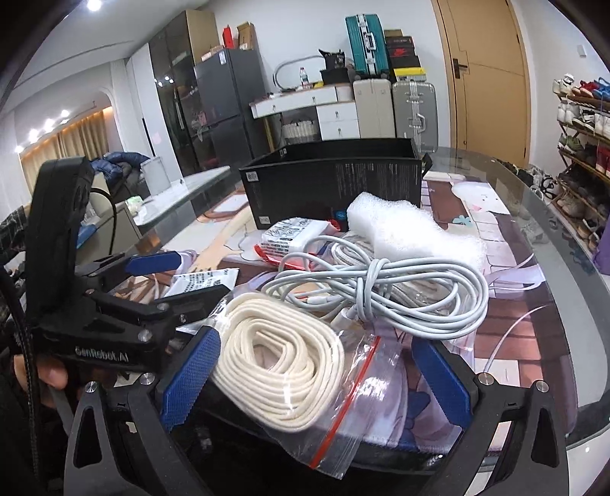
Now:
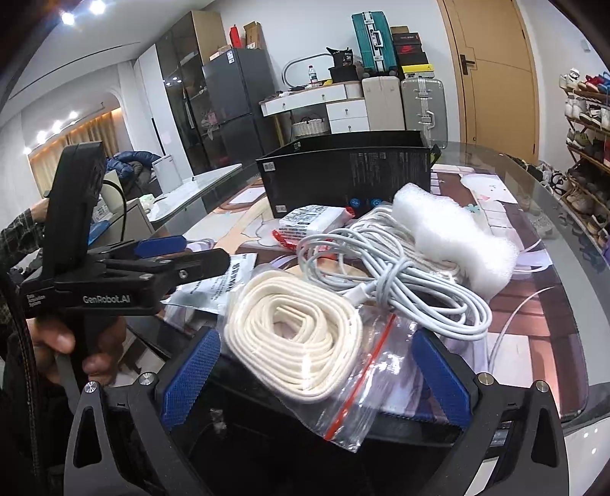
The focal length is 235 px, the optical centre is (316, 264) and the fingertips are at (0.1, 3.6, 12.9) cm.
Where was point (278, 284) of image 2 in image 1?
[256, 309]
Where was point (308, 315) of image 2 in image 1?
[288, 342]
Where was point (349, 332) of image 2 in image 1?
[330, 360]
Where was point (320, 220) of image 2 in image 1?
[303, 235]
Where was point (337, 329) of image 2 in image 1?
[318, 356]
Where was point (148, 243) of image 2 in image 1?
[138, 260]
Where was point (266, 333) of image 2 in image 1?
[246, 363]
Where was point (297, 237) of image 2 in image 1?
[279, 253]
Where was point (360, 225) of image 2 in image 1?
[343, 243]
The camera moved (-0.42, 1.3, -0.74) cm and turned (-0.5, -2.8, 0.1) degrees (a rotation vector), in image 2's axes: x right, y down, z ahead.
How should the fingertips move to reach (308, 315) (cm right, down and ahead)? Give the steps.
Match in image 1: (288, 342)
Lens distortion: too large to triangulate
Depth by eye ≈ 12.9 cm
Right of the camera = (x - centre x) * depth / focal length = (308 - 316) * 12.9 / 235 = -0.4 cm
Down from the camera = (y - centre y) * depth / focal length = (315 - 264) * 12.9 / 235 = 2.8 cm
From the fingertips = (right, down, depth) - fingertips = (-0.4, 2.8, 12.9) - (0.1, 3.6, 12.9) = (-0.5, -0.8, 0.0) cm
Between the fingers? yes
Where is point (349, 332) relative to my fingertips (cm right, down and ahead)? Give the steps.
Match in image 1: (330, 360)
Lens distortion: too large to triangulate
Depth by eye ≈ 11.4 cm
Right of the camera = (x - centre x) * depth / focal length = (349 - 316) * 11.4 / 235 = 1.6 cm
Down from the camera = (y - centre y) * depth / focal length = (332 - 264) * 11.4 / 235 = 3.3 cm
From the fingertips = (right, down, depth) - fingertips = (1.6, 3.3, 11.4) - (0.1, 3.6, 12.9) = (1.5, -0.3, -1.5) cm
Between the fingers? yes
